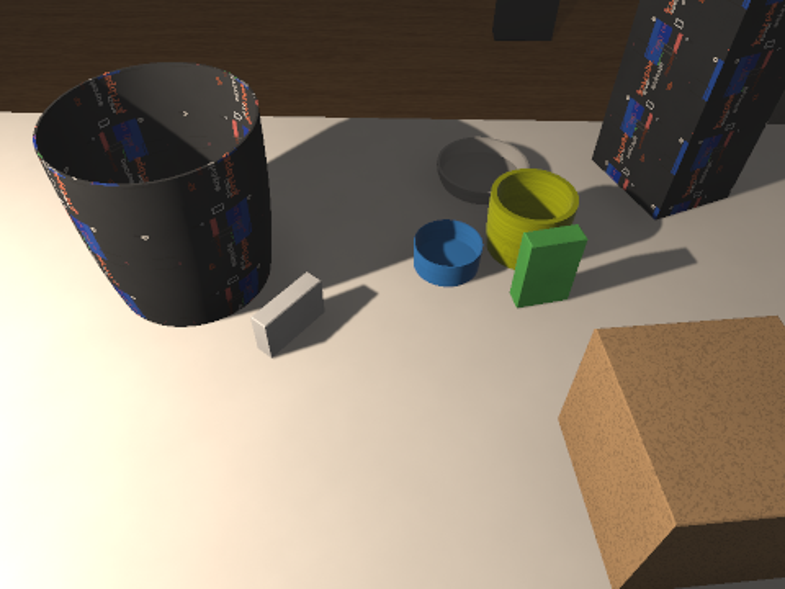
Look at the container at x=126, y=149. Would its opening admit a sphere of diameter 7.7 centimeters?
Yep.
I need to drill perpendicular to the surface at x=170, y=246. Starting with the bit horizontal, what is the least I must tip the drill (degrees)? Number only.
2
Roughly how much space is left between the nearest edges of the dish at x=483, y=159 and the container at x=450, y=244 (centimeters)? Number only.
4.7
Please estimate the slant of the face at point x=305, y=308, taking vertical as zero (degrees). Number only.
0
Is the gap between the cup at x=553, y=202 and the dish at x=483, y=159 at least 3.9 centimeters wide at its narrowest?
Nope.
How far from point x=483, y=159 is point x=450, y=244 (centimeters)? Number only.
12.1
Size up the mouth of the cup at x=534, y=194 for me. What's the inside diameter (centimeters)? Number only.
5.8
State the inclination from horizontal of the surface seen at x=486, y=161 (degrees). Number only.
1
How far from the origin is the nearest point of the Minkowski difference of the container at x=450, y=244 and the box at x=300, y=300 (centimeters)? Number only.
8.2
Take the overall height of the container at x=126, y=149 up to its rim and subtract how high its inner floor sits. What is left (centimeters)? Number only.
13.5
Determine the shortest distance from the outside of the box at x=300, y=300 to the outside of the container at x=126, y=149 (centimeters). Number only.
3.2
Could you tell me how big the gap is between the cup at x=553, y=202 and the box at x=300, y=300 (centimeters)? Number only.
14.3
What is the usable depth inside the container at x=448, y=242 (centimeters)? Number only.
1.9
